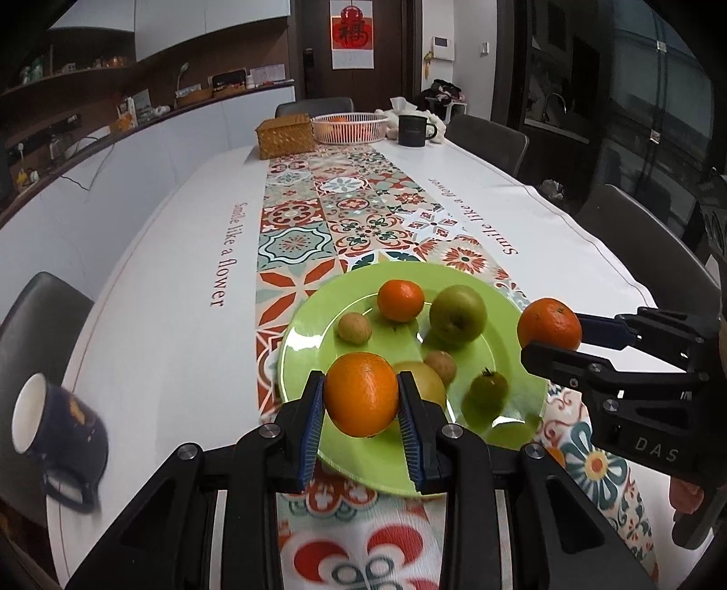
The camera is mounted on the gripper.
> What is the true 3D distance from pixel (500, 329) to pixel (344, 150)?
Approx. 26.6 inches.
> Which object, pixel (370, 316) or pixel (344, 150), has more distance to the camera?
Pixel (344, 150).
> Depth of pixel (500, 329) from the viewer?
Approx. 9.2 inches.
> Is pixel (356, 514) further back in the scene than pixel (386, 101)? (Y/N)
N.
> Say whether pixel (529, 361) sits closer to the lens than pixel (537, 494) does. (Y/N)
N.
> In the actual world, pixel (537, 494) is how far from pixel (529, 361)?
Approx. 3.9 inches.
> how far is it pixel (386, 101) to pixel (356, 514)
Approx. 100.2 inches.
